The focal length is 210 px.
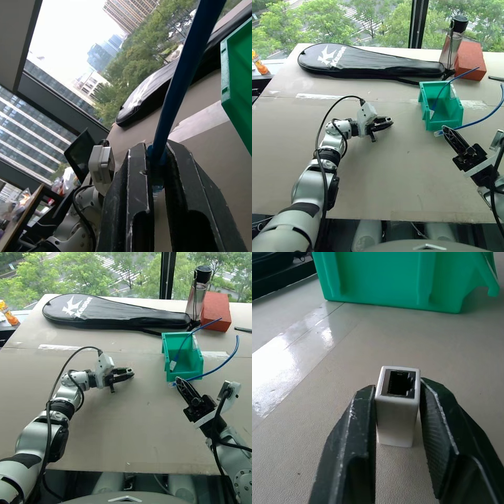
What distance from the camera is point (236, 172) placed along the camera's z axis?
0.218 m

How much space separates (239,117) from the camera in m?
0.158

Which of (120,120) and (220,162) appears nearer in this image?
(220,162)

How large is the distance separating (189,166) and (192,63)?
36 mm

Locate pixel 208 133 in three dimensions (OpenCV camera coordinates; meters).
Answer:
(0.122, 0.011, 0.300)

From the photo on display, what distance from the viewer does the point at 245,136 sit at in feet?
0.523

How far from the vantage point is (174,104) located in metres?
0.068

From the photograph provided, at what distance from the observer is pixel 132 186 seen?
66mm

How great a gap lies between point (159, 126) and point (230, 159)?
0.198 meters

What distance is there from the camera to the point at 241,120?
157 mm

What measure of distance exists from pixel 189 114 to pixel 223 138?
0.382 ft

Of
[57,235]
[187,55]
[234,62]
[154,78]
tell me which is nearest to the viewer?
[187,55]

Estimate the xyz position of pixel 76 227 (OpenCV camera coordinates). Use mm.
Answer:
(-73, 150, 309)

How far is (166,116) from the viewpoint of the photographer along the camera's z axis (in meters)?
0.071

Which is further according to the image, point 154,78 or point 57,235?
point 154,78

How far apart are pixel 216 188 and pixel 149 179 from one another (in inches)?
0.88

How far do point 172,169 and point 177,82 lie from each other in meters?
0.031

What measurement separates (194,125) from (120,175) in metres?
0.294

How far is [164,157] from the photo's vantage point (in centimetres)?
8.4

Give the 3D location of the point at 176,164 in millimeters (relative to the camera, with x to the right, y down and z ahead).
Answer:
(18, 14, 75)

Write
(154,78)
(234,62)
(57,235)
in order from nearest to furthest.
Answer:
1. (234,62)
2. (57,235)
3. (154,78)

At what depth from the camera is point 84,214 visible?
0.311 metres
